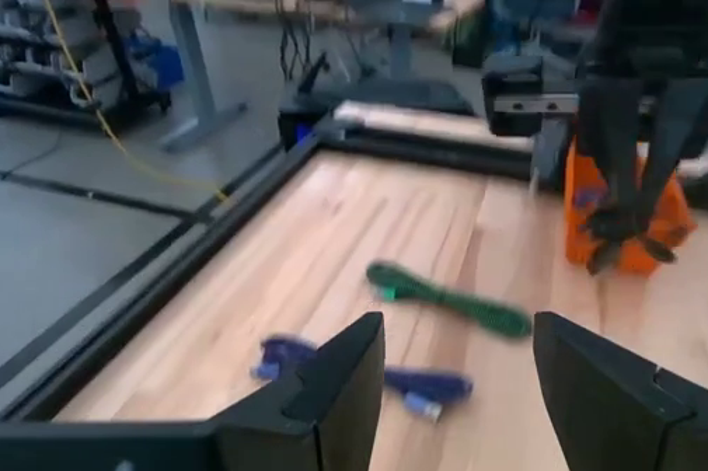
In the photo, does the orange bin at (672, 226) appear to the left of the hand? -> no
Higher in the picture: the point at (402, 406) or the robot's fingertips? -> the robot's fingertips
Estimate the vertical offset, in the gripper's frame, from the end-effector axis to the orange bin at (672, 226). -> 62 millimeters down
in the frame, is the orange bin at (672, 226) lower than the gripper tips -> no
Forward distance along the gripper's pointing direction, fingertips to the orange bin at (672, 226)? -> 310 millimeters
